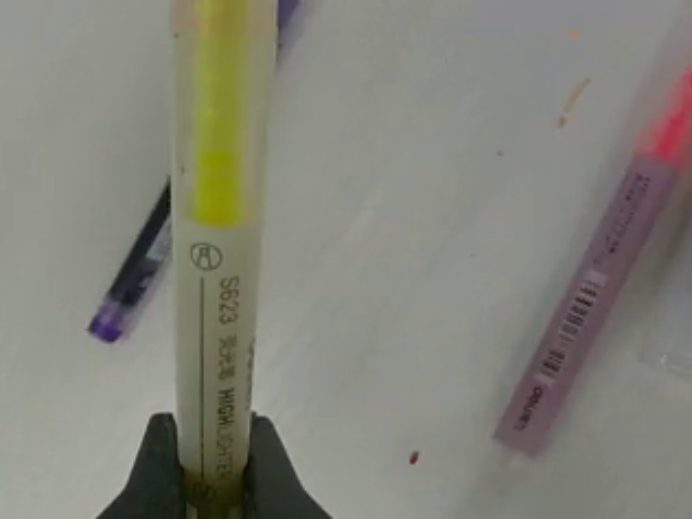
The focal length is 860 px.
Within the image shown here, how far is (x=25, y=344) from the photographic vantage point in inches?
10.05

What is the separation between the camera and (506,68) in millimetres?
227

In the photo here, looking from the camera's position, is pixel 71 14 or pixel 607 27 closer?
pixel 607 27

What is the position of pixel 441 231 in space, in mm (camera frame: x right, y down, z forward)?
(24, -7, 228)

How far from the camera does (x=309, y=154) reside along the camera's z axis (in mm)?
238

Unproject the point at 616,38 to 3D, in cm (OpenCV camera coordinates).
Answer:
(6.5, -5.3, 22.2)

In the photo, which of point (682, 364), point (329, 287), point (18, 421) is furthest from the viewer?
point (18, 421)

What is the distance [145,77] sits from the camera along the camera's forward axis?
9.92 inches

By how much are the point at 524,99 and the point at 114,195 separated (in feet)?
0.39

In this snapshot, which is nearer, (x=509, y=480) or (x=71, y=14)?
(x=509, y=480)

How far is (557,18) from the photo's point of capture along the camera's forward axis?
0.739 feet

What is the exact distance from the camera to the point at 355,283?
232 millimetres

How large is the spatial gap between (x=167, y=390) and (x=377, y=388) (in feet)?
0.20

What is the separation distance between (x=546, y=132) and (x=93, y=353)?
0.461 feet

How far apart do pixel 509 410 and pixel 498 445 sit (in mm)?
10

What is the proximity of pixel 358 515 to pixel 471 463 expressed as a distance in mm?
33

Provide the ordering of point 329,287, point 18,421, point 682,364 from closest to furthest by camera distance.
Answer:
1. point 682,364
2. point 329,287
3. point 18,421

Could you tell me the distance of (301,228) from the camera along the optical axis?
0.24 meters

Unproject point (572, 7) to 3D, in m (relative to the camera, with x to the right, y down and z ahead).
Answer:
(0.055, -0.062, 0.225)

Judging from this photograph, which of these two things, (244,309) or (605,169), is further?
(605,169)

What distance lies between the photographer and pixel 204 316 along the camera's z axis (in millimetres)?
98

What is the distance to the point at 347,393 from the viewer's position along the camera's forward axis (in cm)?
23.0
